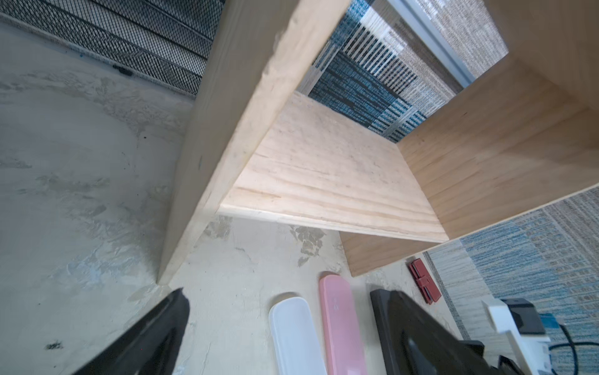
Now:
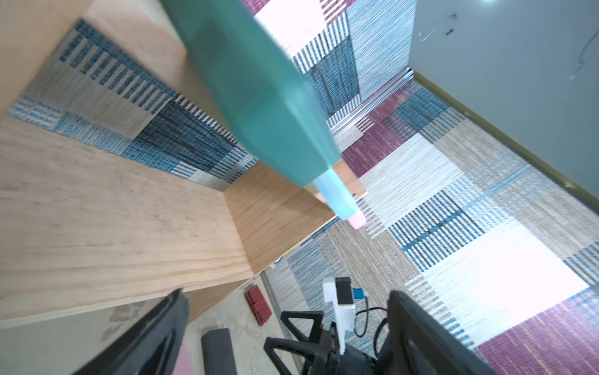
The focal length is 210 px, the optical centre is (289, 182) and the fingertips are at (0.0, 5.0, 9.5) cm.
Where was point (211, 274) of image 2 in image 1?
[408, 225]
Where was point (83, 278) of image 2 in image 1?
[318, 198]
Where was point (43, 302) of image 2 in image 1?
[300, 208]
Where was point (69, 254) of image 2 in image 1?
[306, 175]
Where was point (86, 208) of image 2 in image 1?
[307, 140]
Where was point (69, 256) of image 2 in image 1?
[306, 176]
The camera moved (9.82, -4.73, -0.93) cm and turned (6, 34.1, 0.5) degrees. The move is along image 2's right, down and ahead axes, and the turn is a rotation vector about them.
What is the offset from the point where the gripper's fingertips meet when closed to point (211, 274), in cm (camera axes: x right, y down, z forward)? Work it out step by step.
In image 1: (408, 225)
Lens distortion: small
With the camera's turn undone = (408, 225) rotated by (-6, -34.1, -0.5) degrees = (274, 241)
Shift in x = 274 - 211 = 63 px
Pixels from centre = 274 - 289 = -15 px
Depth = (focal length * move right - pixels from centre * move ahead) / shift = (210 * 9.82 - (-15) * (-0.93)) / 63 = (2062.2 - 13.95) / 63 = 2048.25 / 63 = 32.5 cm
Right of the camera: about -12.2 cm
Down from the camera: about 13.4 cm
From the fingertips = (right, down, depth) - fingertips = (-12.2, 13.4, 32.5) - (0.0, 5.0, 9.5) = (-12.2, 8.4, 23.0) cm
If I closed now, would that point be between the fingertips? no
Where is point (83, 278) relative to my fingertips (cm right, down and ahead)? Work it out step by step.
In image 1: (318, 198)
Lens distortion: small
With the camera's turn undone = (318, 198) rotated by (-6, -34.1, -0.5) degrees = (185, 224)
Shift in x = 185 - 83 = 102 px
Pixels from centre = 185 - 289 = -104 px
Depth = (focal length * move right - pixels from centre * move ahead) / shift = (210 * 9.82 - (-104) * (-0.93)) / 102 = (2062.2 - 96.72) / 102 = 1965.48 / 102 = 19.3 cm
Right of the camera: about -19.0 cm
Down from the camera: about 8.3 cm
From the fingertips = (right, down, depth) - fingertips = (-19.0, 8.3, 19.3) - (0.0, 5.0, 9.5) = (-19.0, 3.3, 9.8) cm
If I closed now, would that point be between the fingertips? no
